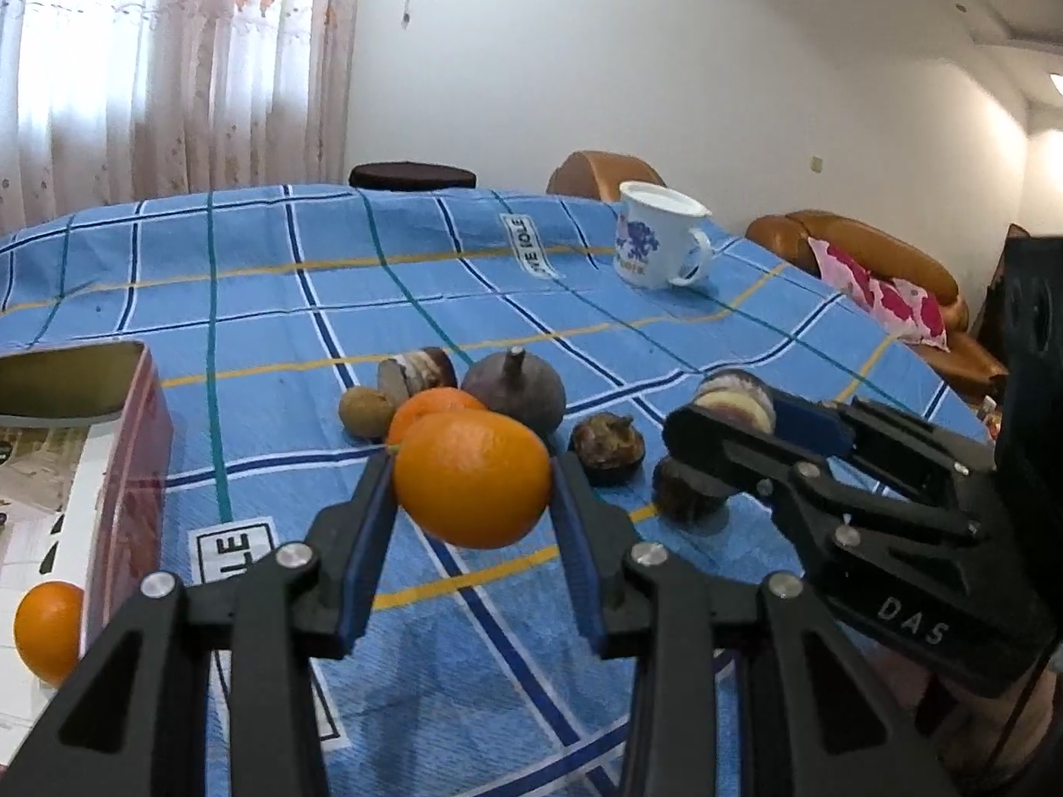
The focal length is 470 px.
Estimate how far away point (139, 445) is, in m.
0.145
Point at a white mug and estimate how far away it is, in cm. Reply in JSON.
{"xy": [658, 223], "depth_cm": 43.0}
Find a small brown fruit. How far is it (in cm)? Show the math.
Position in the image: (364, 410)
Opposite edges: (357, 436), (372, 389)
Size in pixels = √((372 - 357)² + (436 - 389)²) = 49 px
Actual size ≈ 2.4 cm
Distance from the camera = focal length · actual size / size in pixels = 470 · 2.4 / 49 = 23.0 cm
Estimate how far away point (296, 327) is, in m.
0.302
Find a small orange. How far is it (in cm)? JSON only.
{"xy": [470, 475], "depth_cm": 10.2}
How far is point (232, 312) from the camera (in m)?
0.312
